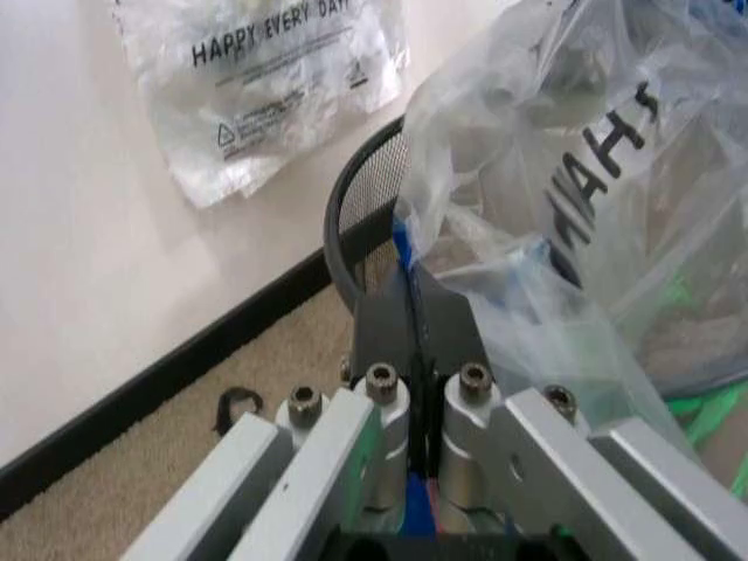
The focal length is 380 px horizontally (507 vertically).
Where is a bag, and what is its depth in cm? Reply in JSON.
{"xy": [248, 82], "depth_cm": 40.3}
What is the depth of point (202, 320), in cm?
52.7
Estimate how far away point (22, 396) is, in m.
0.43
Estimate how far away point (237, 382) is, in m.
0.53
